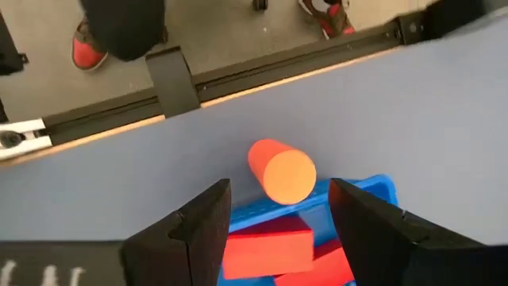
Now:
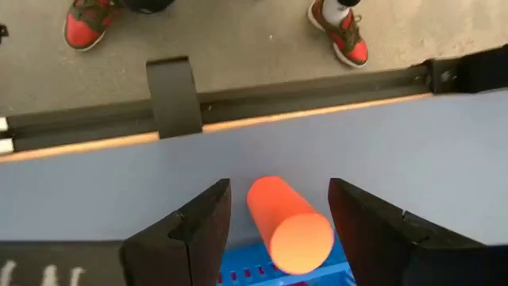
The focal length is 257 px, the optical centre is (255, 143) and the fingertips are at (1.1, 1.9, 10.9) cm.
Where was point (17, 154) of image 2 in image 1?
[55, 147]
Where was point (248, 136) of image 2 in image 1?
[241, 106]
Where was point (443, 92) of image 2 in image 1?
[412, 43]
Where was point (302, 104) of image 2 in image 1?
[287, 72]
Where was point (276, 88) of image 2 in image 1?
[261, 62]
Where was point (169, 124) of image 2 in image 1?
[172, 105]
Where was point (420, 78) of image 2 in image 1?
[390, 34]
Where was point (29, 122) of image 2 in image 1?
[61, 120]
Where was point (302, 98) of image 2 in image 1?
[287, 67]
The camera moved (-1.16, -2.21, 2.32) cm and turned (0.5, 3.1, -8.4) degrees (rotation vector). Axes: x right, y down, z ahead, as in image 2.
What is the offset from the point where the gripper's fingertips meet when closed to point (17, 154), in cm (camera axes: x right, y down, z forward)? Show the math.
Match in image 1: (55, 147)
Lens distortion: small
Without the rotation = (55, 147) rotated by (-0.5, -3.1, 8.4) degrees = (33, 118)
Disparity in y = 118 - 154 = -36 px
Pixels from centre = 118 - 143 = -25 px
Depth = (focal length × move down - pixels from centre × move ahead) / disparity = (257 × (-2.21) - (-25) × 2.32) / (-36) = (-567.97 - (-58)) / (-36) = -509.97 / (-36) = 14.2 cm
Right of the camera ≈ -13.3 cm
Down from the camera ≈ 0.6 cm
From the fingertips = (right, down, depth) - fingertips = (-13.3, 0.6, 14.2) - (1.1, 1.9, 10.9) = (-14.4, -1.3, 3.3) cm
Would closing now pinch that exact spot? no
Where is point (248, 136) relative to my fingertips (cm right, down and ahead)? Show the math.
Match in image 1: (241, 106)
Lens distortion: small
Without the rotation = (241, 106) rotated by (-0.5, -3.1, 8.4) degrees = (232, 105)
Disparity in y = 105 - 136 = -31 px
Pixels from centre = 105 - 143 = -38 px
Depth = (focal length × move down - pixels from centre × move ahead) / disparity = (257 × (-2.21) - (-38) × 2.32) / (-31) = (-567.97 - (-88.16)) / (-31) = -479.81 / (-31) = 15.5 cm
Right of the camera = (x - centre x) × depth / focal length = (248 - 255) × 15.5 / 257 = -0.4 cm
Down from the camera = (y - centre y) × depth / focal length = (136 - 143) × 15.5 / 257 = -0.4 cm
From the fingertips = (right, down, depth) - fingertips = (-0.4, -0.4, 15.5) - (1.1, 1.9, 10.9) = (-1.5, -2.3, 4.6) cm
Would closing now pinch that exact spot? no
